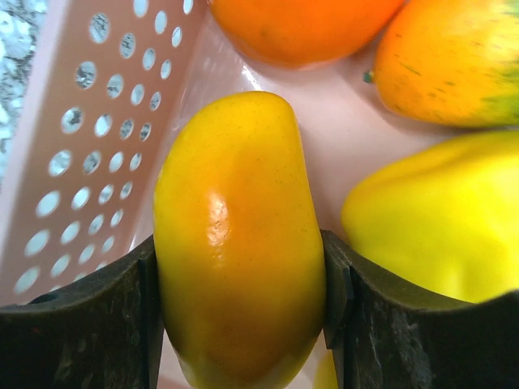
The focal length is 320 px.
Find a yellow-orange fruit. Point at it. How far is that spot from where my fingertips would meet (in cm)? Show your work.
Where the fingertips would meet: at (246, 235), depth ≈ 14.9 cm
Yellow-orange fruit: at (235, 227), depth ≈ 9.5 cm
Ahead = object depth - fingertip depth = 9.5 - 14.9 = -5.4 cm
Right of the fingertips ≈ -0.1 cm
Down from the fingertips ≈ -0.9 cm
Distance = sqrt(ahead^2 + right^2 + down^2) = sqrt((-5.4)^2 + (-0.1)^2 + (-0.9)^2) = 5.5 cm
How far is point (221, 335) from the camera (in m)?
0.096
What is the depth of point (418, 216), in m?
0.105
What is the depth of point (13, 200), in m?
0.100
